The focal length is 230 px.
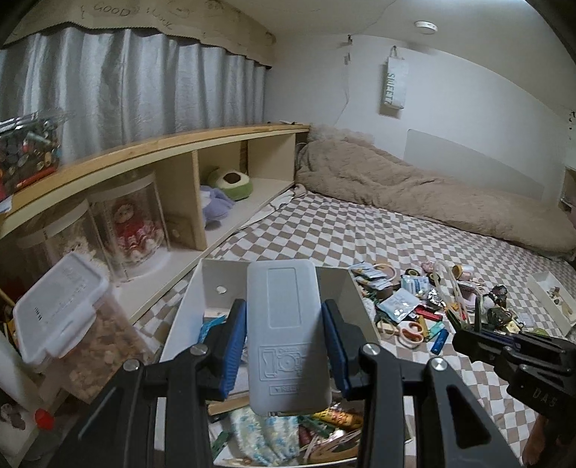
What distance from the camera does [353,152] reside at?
3.433ft

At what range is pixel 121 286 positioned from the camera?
404mm

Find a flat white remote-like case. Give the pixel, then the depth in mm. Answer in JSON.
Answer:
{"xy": [285, 328], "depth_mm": 106}

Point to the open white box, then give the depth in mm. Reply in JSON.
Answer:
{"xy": [337, 281], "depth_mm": 405}

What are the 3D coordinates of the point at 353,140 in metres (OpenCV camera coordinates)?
(0.336, -0.486, 1.096)

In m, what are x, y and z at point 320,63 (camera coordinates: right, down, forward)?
(0.200, -1.025, 1.100)

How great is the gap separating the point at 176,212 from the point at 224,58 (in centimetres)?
83.3

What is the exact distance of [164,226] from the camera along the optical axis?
499 mm

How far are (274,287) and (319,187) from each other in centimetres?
99.0

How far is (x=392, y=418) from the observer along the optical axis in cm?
4.3

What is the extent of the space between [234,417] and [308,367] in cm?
22.2

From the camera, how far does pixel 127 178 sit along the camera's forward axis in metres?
0.364

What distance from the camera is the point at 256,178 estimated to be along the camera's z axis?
1.159m

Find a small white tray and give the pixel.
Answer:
(552,301)

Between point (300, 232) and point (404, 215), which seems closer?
point (300, 232)

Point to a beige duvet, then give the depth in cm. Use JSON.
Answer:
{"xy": [416, 192], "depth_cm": 99.5}

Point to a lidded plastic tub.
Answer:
[59,305]

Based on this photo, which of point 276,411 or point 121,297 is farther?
point 121,297

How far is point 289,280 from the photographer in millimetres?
122

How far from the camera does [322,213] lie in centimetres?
89.5

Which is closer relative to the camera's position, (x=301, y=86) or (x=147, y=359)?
(x=147, y=359)

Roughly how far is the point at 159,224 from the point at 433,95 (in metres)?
1.464

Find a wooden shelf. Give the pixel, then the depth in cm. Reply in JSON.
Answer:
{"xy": [195, 185], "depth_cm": 47.2}
